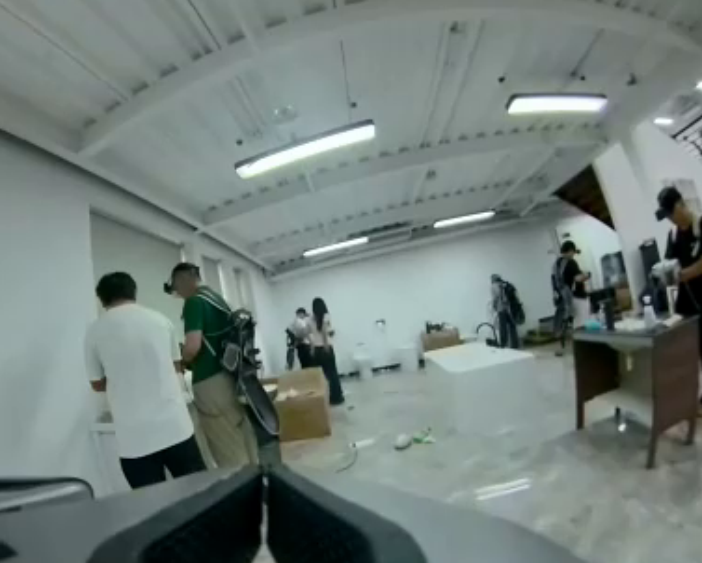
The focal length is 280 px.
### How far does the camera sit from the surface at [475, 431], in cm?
225.4 cm

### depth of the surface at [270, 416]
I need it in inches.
64.4 in

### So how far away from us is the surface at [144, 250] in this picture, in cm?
226.3 cm

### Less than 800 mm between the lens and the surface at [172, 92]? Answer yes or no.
No

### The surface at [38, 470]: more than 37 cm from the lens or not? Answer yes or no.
Yes

